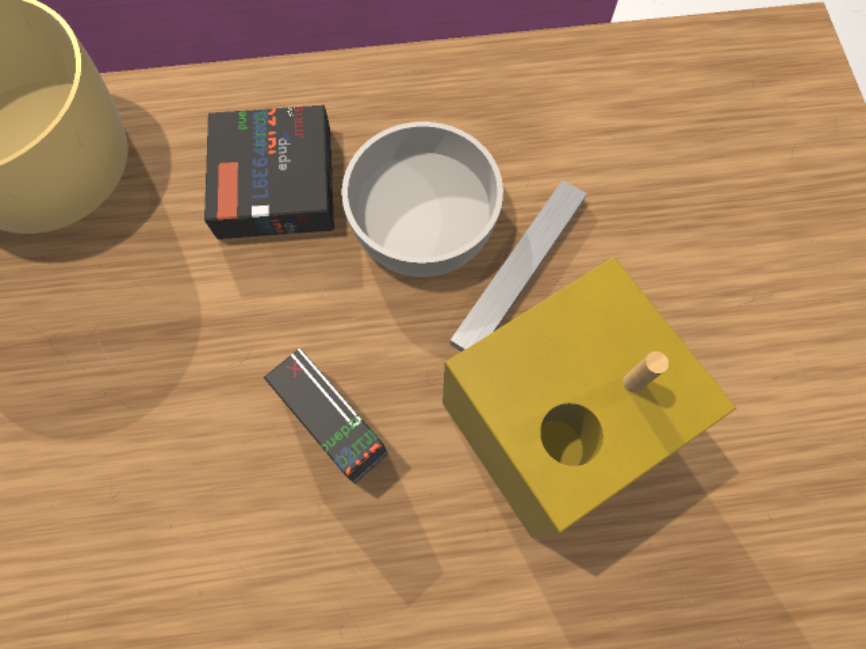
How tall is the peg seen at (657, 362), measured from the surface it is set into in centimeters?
2.7 cm
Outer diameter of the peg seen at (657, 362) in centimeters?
0.7 cm
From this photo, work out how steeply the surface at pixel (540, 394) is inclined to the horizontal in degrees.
0 deg
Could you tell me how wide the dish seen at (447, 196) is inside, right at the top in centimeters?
7.2 cm
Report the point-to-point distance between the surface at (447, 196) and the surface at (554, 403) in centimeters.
14.3 cm
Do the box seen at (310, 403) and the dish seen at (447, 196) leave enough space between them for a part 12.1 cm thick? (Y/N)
N
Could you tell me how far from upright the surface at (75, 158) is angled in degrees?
3 deg
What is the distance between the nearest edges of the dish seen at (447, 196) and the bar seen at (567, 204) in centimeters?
1.3 cm
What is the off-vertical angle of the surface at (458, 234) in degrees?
90 deg
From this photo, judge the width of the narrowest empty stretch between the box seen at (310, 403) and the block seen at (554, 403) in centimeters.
3.4 cm
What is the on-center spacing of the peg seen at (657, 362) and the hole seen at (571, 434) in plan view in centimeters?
3.0 cm
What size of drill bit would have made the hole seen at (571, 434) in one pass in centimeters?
2.2 cm
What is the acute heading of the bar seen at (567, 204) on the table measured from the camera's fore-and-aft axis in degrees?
34 deg
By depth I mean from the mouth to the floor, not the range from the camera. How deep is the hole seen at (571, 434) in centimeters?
3.4 cm
